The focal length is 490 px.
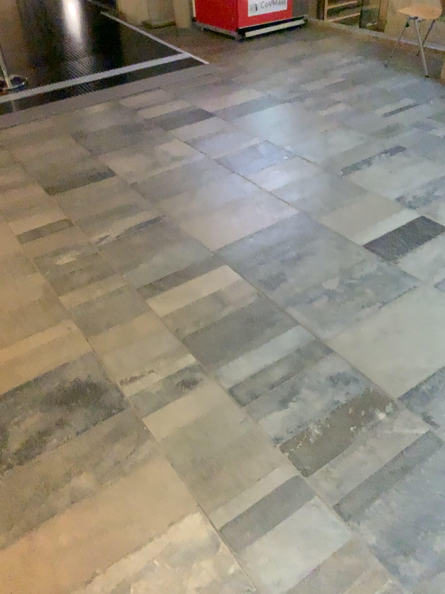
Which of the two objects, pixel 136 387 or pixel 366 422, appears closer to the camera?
pixel 366 422

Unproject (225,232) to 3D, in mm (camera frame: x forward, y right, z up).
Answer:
(2617, 18, 311)

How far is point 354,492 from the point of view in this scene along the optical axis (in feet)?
4.82

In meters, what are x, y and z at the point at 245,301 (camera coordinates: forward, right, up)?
(2.17, 0.11, -0.05)

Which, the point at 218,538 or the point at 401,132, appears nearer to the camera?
the point at 218,538

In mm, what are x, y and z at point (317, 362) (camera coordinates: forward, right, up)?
(1879, 366, -272)

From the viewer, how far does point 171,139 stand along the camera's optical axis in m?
3.63

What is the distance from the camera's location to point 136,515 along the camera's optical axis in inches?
57.2

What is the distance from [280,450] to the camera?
62.8 inches

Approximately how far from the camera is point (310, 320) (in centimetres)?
206

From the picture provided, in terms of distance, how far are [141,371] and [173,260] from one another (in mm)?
729

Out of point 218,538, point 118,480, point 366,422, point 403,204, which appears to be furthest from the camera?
point 403,204

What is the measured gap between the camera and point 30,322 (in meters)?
2.15

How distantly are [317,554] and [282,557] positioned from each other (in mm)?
95

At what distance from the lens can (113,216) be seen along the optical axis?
2809mm

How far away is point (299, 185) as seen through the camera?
9.73 ft

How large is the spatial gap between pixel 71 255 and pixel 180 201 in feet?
2.37

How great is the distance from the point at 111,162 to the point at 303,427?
2.40 meters

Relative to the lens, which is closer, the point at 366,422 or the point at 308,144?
the point at 366,422

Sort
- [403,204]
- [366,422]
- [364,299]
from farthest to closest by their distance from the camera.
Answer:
[403,204] → [364,299] → [366,422]

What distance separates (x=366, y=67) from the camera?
15.8ft

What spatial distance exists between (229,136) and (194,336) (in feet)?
6.75

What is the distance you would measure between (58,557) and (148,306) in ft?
3.48
